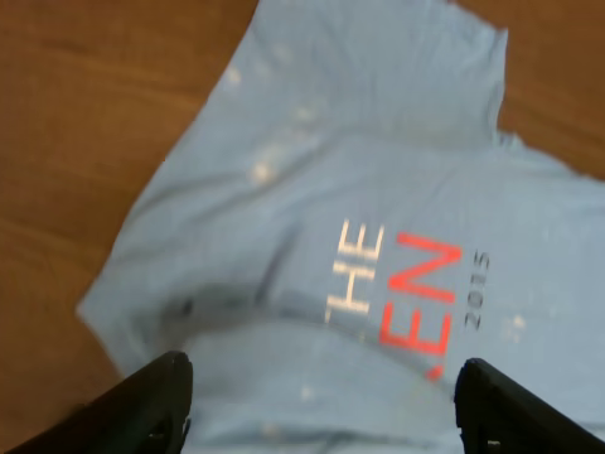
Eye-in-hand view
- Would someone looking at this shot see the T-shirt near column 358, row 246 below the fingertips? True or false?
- False
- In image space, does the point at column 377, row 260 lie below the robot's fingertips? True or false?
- False
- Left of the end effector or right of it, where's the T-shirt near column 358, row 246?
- Right
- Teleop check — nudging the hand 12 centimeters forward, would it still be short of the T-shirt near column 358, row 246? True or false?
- True
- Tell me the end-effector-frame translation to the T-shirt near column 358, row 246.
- 2.3 centimeters right, 7.4 centimeters down, 19.6 centimeters forward
